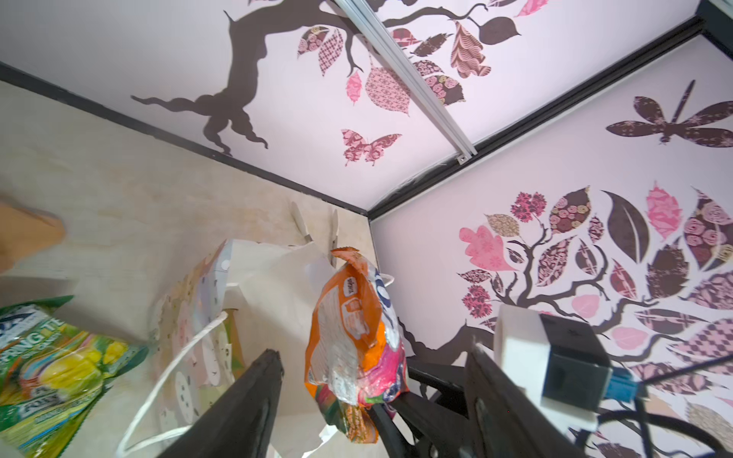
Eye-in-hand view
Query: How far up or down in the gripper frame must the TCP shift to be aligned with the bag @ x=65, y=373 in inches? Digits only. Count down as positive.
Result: 7.1
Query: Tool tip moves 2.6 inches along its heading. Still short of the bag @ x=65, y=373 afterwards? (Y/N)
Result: Y
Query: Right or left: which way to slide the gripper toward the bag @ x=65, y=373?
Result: left
